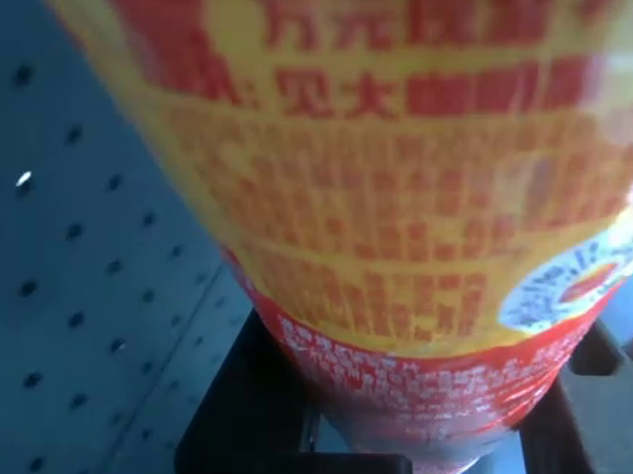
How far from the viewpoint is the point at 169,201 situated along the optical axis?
0.670 feet

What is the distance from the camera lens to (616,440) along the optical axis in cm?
6.5

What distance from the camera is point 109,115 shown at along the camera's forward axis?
171 mm

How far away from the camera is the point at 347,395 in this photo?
7.2 centimetres

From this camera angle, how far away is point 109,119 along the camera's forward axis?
17.1 centimetres

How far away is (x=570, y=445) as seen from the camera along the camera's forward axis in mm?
68

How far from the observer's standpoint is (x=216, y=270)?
0.24 m

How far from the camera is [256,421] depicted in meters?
0.08

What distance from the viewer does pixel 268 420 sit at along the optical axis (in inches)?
3.03
